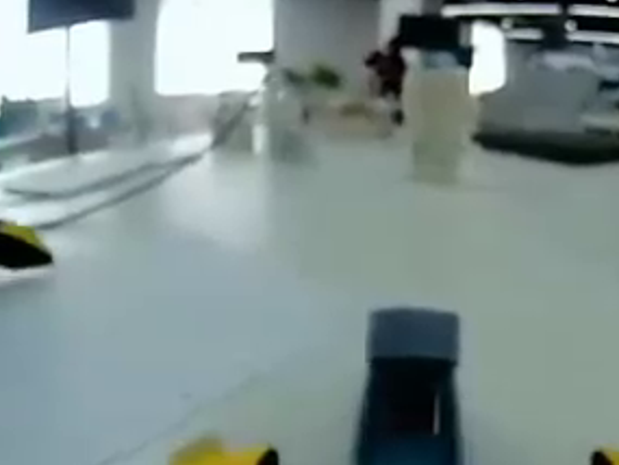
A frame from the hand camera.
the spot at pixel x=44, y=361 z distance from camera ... 18.6 cm
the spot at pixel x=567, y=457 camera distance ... 11.4 cm
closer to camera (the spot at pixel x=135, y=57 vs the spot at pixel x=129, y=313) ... the spot at pixel x=129, y=313
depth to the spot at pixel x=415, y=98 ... 50.5 cm
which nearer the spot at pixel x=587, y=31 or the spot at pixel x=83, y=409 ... the spot at pixel x=83, y=409
